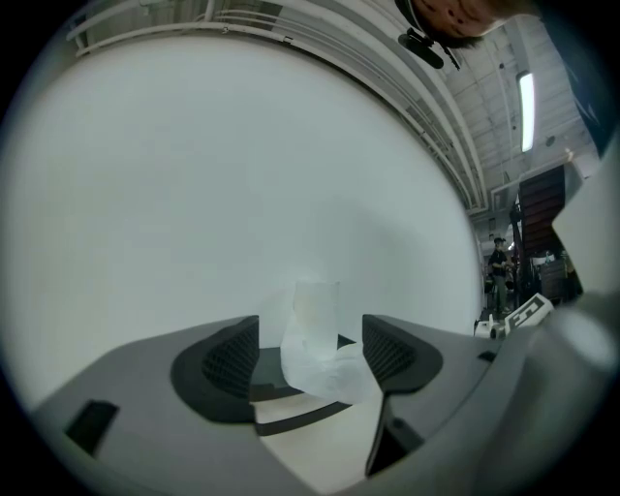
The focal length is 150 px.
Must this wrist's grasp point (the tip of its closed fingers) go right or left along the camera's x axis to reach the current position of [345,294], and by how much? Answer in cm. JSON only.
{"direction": "right", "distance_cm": 5.9}

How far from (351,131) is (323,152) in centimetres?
22.2

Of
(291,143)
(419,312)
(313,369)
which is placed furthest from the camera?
(419,312)

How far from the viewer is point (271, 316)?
0.19 meters

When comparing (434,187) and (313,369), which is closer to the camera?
(313,369)

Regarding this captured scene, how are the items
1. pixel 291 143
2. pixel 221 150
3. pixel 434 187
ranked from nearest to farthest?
pixel 221 150, pixel 291 143, pixel 434 187

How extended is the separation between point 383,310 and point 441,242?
24.27 inches

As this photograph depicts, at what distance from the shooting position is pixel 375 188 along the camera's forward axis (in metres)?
0.38

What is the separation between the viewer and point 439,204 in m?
0.75

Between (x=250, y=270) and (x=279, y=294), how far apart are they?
55 mm

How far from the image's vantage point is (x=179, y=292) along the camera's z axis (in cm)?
14.6

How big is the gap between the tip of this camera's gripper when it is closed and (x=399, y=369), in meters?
0.07

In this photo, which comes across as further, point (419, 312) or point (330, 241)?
point (419, 312)

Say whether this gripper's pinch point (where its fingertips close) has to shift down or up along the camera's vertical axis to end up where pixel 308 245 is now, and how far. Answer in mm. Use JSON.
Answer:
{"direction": "up", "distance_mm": 53}

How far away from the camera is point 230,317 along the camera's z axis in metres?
0.17

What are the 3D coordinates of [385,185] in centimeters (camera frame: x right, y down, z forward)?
(24.2, -19.3, 41.8)

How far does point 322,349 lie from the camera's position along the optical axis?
162mm

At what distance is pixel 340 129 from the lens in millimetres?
386

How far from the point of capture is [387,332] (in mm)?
60

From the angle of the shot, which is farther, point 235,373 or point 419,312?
point 419,312

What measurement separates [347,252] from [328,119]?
42.2cm

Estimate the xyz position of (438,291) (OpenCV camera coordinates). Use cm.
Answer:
(54.2, 19.3, 48.2)

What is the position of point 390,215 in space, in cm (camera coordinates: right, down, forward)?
(23.9, -8.8, 39.2)

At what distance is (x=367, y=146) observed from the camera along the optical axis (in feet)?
1.43

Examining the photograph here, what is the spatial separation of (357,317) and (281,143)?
0.39 m

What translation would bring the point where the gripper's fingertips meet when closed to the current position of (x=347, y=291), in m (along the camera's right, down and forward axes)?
(0.063, 0.033, 0.153)
